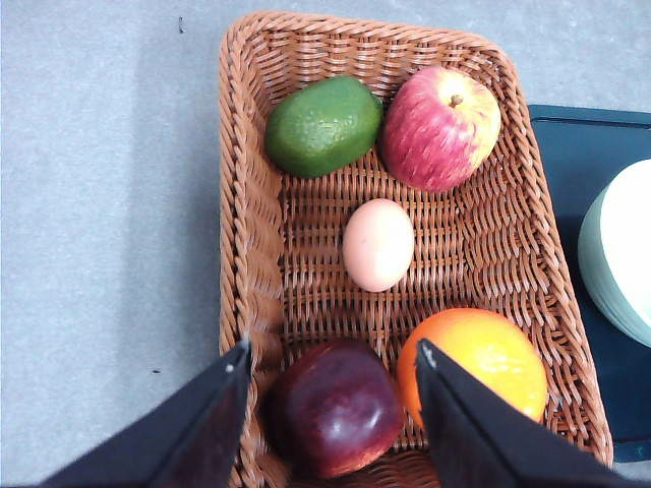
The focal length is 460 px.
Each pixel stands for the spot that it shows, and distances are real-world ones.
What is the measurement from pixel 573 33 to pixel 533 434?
47.0 centimetres

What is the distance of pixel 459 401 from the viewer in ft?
0.306

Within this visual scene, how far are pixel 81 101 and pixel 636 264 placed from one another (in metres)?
0.416

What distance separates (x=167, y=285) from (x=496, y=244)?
212 millimetres

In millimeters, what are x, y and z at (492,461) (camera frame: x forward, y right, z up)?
(78, 26, -37)

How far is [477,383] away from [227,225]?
171 mm

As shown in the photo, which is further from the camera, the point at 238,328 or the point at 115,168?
the point at 115,168

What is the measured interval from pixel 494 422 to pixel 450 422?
0.047ft

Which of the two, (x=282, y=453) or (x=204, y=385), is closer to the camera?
(x=204, y=385)

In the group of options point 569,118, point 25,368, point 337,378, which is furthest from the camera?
point 569,118

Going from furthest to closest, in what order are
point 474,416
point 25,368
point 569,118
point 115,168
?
point 569,118, point 115,168, point 25,368, point 474,416

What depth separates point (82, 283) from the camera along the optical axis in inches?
10.88

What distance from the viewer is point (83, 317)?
270mm

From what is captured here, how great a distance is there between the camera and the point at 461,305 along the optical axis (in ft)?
1.020

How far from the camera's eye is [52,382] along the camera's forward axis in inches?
10.05

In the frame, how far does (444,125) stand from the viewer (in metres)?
0.269

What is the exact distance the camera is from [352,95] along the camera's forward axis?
0.282 m

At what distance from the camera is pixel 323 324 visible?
0.943ft

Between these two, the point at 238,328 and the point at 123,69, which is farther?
the point at 123,69

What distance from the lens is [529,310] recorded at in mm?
281

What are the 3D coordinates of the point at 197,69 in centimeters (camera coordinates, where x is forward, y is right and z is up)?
(34.2, -10.4, 12.8)

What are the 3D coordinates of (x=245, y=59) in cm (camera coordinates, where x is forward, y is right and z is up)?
(28.6, -5.7, 11.3)

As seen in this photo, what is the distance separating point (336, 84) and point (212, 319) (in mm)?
162
